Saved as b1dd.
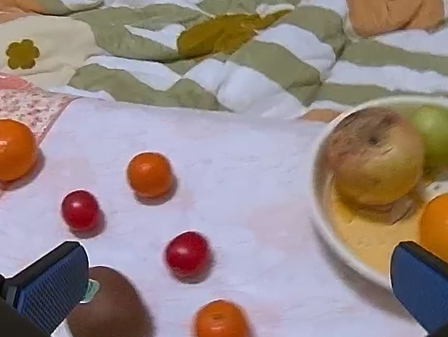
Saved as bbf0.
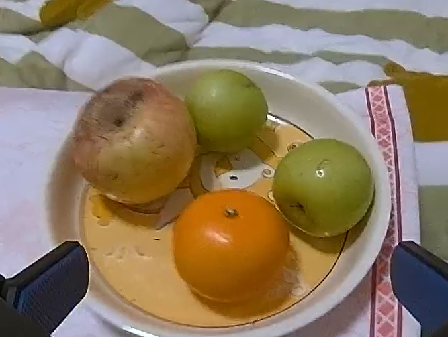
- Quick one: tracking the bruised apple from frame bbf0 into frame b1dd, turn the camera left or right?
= right
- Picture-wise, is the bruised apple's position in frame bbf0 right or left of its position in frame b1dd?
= left
